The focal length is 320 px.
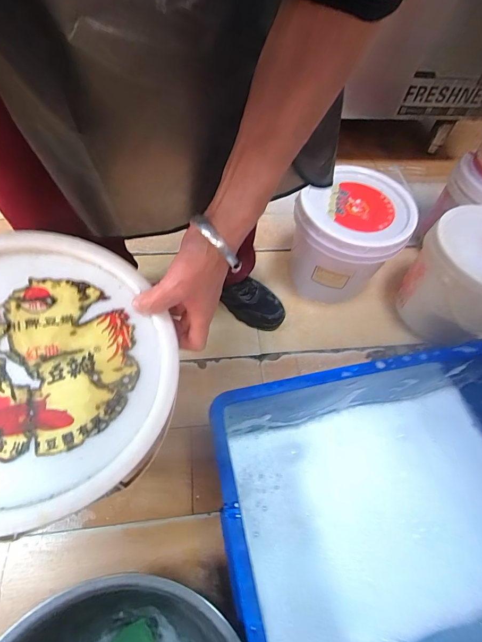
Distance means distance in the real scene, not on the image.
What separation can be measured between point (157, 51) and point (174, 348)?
0.340 metres

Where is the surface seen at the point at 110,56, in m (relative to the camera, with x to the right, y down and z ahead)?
(-0.142, -0.289, 0.341)

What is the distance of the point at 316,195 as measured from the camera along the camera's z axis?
2.121 feet

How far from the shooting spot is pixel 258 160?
269mm

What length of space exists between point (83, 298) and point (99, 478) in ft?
0.517

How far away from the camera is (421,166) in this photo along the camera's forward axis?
3.815ft

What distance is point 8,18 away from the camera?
264 mm

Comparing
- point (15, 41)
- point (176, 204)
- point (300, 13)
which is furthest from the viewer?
point (176, 204)

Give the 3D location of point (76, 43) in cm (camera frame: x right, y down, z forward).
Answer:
(-16.8, -28.5, 32.1)

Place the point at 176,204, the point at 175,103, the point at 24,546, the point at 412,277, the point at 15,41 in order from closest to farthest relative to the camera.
1. the point at 15,41
2. the point at 175,103
3. the point at 176,204
4. the point at 24,546
5. the point at 412,277

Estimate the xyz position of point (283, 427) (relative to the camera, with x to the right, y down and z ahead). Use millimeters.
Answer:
(78, 194, 579)

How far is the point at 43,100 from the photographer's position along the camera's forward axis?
0.978ft

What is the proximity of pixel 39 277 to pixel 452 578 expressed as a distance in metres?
0.684

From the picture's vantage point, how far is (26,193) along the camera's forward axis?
0.413m

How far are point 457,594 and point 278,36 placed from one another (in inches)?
28.59

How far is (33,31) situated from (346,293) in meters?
0.674

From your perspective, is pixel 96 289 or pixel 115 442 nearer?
pixel 115 442

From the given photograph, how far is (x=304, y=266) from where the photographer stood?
0.795 metres

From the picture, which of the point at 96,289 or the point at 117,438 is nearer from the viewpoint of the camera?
the point at 117,438

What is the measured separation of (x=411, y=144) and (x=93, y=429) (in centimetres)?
138.4

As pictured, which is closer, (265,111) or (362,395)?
(265,111)

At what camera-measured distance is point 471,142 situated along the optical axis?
1.201 m

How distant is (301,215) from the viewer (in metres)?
0.644
